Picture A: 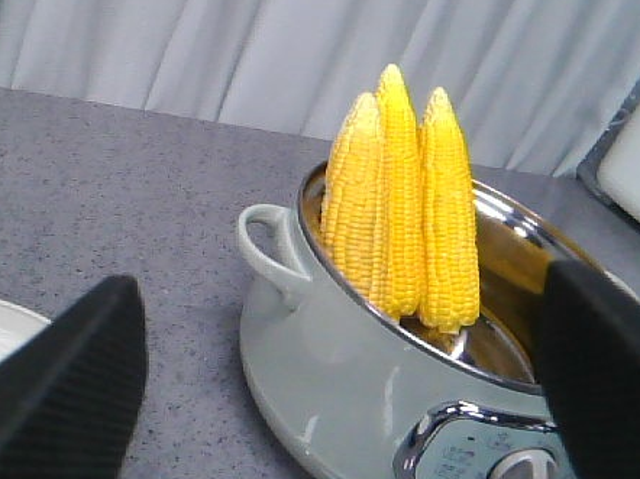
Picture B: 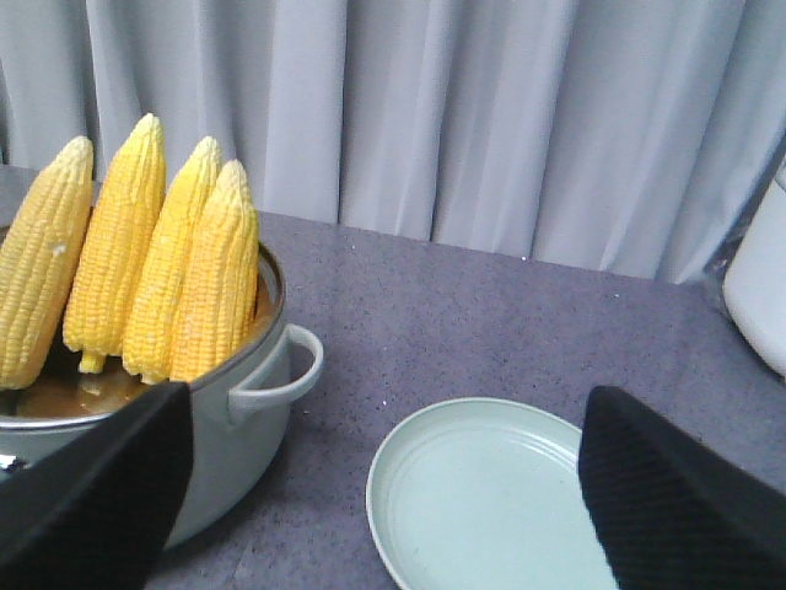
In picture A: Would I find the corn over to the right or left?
Right

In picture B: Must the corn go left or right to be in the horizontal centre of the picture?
Right

